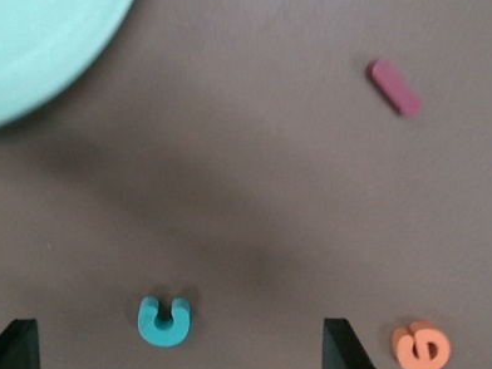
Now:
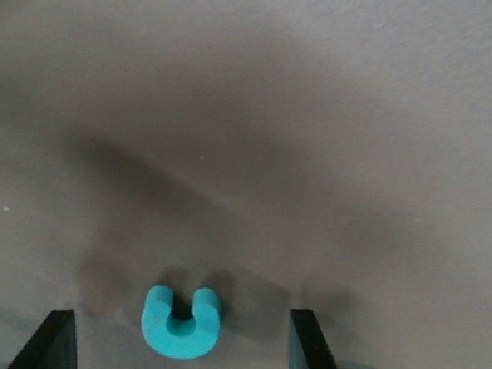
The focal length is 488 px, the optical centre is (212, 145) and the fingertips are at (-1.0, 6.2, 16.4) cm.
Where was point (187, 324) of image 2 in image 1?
[168, 322]
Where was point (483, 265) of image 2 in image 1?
[360, 280]
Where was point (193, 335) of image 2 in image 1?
[172, 329]
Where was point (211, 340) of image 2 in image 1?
[184, 332]
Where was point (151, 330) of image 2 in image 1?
[143, 327]
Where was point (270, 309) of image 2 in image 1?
[224, 310]
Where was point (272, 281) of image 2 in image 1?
[224, 291]
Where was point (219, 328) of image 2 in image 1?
[189, 324]
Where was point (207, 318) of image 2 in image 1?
[181, 317]
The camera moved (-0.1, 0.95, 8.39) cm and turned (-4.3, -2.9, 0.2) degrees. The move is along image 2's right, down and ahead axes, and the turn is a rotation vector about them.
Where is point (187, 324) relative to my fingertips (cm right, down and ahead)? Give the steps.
Same point in image 1: (168, 322)
Lens distortion: small
Without the rotation = (168, 322) rotated by (4.3, 2.9, -0.2) degrees = (194, 281)
Shift in y = 281 − 324 = -43 px
Pixels from centre = 281 − 145 = 136 px
Depth = (focal length × move down − pixels from centre × move ahead) / shift = (488 × 0.95 − 136 × 8.39) / (-43) = (463.6 − 1141.04) / (-43) = -677.44 / (-43) = 15.8 cm
Right of the camera = (x − centre x) × depth / focal length = (187 − 212) × 15.8 / 488 = -0.8 cm
Down from the camera = (y − centre y) × depth / focal length = (324 − 145) × 15.8 / 488 = 5.8 cm
Offset = (right, down, depth) − fingertips = (-0.8, 5.8, 15.8) − (-1.0, 6.2, 16.4) = (0.2, -0.4, -0.6) cm
Between the fingers? yes
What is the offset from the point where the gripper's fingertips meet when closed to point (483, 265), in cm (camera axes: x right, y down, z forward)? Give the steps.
Same point in image 1: (360, 280)
Lens distortion: small
Without the rotation = (360, 280) rotated by (4.3, 2.9, -0.2) degrees = (385, 243)
Shift in x = 385 − 483 = -98 px
Pixels from centre = 385 − 212 = 173 px
Depth = (focal length × move right − pixels from centre × move ahead) / shift = (488 × (-0.1) − 173 × 8.39) / (-98) = (-48.8 − 1451.47) / (-98) = -1500.27 / (-98) = 15.3 cm
Right of the camera = (x − centre x) × depth / focal length = (483 − 212) × 15.3 / 488 = 8.5 cm
Down from the camera = (y − centre y) × depth / focal length = (265 − 145) × 15.3 / 488 = 3.8 cm
Offset = (right, down, depth) − fingertips = (8.5, 3.8, 15.3) − (-1.0, 6.2, 16.4) = (9.5, -2.4, -1.1) cm
Between the fingers? no
